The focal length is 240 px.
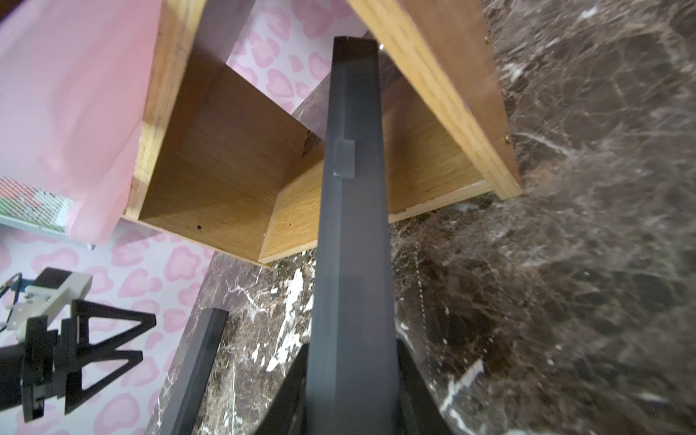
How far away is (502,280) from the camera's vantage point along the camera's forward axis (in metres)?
0.131

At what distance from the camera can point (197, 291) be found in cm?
67.4

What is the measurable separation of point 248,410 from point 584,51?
1.282ft

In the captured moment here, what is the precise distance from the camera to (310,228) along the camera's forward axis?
26.8 cm

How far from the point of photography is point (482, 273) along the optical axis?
140 mm

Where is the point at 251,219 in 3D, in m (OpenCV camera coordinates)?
(-0.135, 0.002, 0.354)

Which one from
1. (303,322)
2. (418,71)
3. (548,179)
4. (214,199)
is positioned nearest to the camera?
(418,71)

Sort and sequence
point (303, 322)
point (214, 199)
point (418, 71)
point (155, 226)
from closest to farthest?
point (418, 71)
point (303, 322)
point (155, 226)
point (214, 199)

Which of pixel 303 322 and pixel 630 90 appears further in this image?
pixel 303 322

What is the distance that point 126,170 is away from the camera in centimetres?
17.7

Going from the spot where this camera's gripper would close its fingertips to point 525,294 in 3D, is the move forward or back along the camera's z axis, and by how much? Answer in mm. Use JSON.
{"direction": "forward", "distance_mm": 27}

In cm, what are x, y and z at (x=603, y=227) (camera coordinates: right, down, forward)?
(11.7, 0.4, 11.0)

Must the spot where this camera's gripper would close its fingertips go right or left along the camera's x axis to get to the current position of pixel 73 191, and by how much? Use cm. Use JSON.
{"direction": "left", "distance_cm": 18.9}

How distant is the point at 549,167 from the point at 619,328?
7.8cm

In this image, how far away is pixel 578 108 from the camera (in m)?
0.135

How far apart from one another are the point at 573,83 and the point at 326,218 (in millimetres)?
165

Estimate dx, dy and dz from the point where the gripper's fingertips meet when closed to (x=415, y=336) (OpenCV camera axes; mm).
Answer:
(40, 19, 60)

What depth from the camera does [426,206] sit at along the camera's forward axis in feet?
0.552

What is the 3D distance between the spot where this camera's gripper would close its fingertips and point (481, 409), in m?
0.073

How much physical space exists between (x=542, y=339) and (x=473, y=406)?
0.146 feet

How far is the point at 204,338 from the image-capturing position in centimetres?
37.6

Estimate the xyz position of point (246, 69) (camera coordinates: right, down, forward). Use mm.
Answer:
(-237, -336, 589)

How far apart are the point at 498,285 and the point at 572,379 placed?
0.143ft

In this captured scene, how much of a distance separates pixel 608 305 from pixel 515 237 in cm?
4.4

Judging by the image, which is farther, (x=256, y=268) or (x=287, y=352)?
(x=256, y=268)

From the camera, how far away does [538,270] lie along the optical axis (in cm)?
12.1
